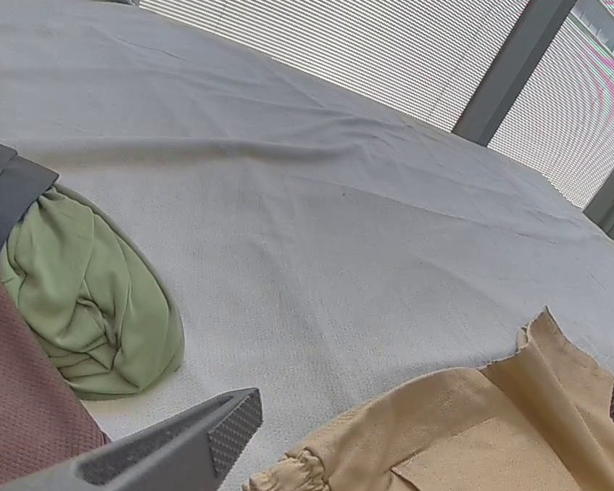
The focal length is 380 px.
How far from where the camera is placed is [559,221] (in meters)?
0.890

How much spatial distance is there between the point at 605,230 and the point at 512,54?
1174 mm

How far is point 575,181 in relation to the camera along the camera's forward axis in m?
1.580

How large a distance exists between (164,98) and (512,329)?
1.798ft

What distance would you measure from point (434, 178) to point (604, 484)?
0.611 metres

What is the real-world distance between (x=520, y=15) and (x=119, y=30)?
1353 mm

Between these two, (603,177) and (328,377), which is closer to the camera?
(328,377)

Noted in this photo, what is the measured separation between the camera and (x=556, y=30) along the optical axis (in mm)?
1050

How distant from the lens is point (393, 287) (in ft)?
1.253

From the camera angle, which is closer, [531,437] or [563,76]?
[531,437]

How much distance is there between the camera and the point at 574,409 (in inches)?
10.11

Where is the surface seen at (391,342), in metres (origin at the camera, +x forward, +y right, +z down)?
(0.319, 0.070, 0.085)

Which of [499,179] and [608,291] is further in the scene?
[499,179]

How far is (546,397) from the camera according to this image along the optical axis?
26.4 centimetres

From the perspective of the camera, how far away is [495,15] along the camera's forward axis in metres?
1.116

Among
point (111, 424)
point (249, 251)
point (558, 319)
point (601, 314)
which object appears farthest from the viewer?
point (601, 314)

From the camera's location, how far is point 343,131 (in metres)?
0.721

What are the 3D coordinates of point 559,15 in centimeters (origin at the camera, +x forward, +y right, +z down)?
(100.9, 88.6, -86.2)

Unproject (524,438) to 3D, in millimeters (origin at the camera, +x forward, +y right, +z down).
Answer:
(245, 158, 158)

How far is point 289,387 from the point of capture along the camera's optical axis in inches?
10.09

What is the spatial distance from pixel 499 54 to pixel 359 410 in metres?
1.503

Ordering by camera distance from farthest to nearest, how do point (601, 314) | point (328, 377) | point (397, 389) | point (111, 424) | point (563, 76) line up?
point (563, 76) > point (601, 314) > point (328, 377) > point (397, 389) > point (111, 424)

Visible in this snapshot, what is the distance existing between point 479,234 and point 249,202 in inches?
15.15
